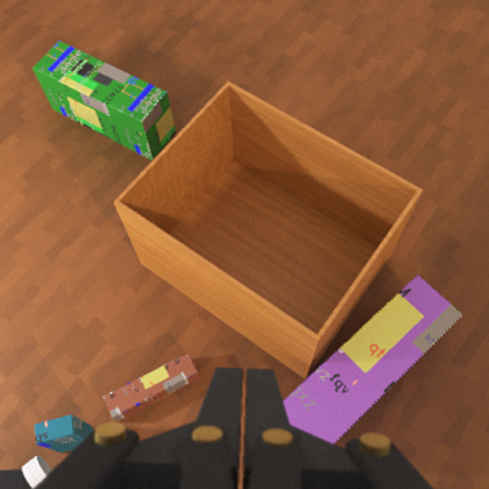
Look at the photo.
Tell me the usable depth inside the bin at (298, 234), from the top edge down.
about 119mm

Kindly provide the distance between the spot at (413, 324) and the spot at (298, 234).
about 153mm

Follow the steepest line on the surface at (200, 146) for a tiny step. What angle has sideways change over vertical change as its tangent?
about 0 degrees

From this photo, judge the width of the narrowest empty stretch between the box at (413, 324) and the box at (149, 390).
about 75mm

